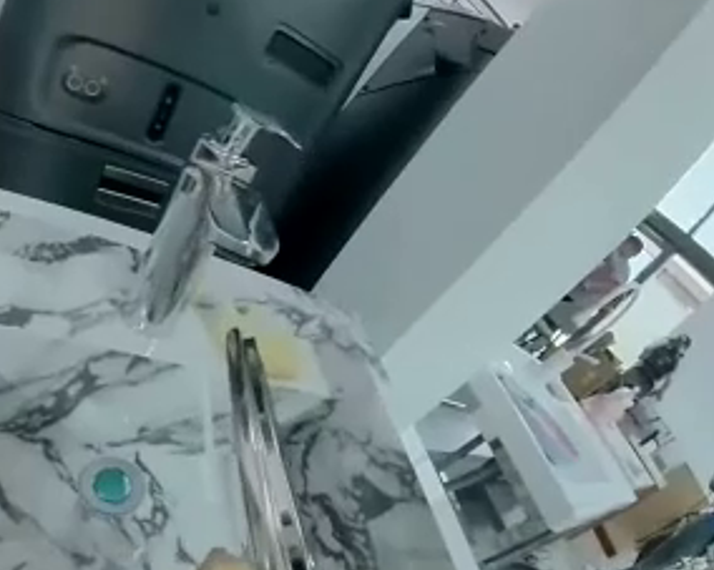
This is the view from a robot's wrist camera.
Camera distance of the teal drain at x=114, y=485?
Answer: 25.9 centimeters
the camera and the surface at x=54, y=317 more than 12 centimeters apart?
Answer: yes
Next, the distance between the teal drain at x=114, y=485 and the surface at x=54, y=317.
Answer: 16.4 centimeters
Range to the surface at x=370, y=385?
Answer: 35.7 centimeters
